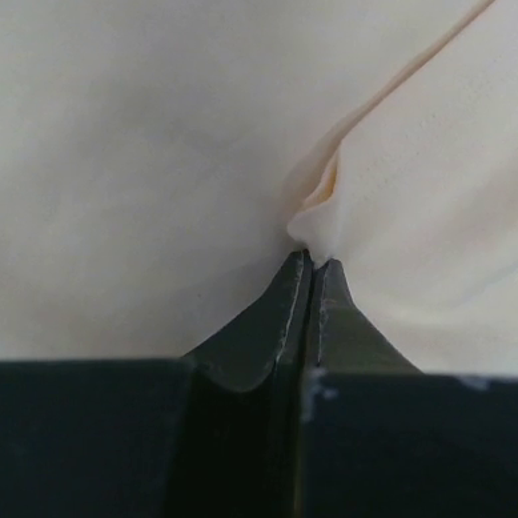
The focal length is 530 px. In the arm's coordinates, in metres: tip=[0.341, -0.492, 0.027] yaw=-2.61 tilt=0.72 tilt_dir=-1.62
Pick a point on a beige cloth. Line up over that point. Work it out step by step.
Beige cloth: at (144, 61)
Where the gripper would land: (314, 268)
Offset right in the image ≈ -0.041 m
Offset up in the image ≈ 0.058 m
Image right, in the arm's axes = (cos(yaw), sin(yaw)) = (cos(-2.61), sin(-2.61)) = (-0.862, -0.507)
Image up, in the arm's axes = (-sin(yaw), cos(yaw)) = (0.507, -0.862)
Move = offset right * image right + offset up * image up = -0.041 * (-0.862, -0.507) + 0.058 * (0.507, -0.862) = (0.065, -0.029) m
New position = tip + move = (0.341, -0.492) + (0.065, -0.029) = (0.406, -0.521) m
Distance to move = sqrt(0.065^2 + (-0.029)^2) = 0.071 m
Lined up to begin with (within 0.02 m)? 0.071 >= 0.02, so no
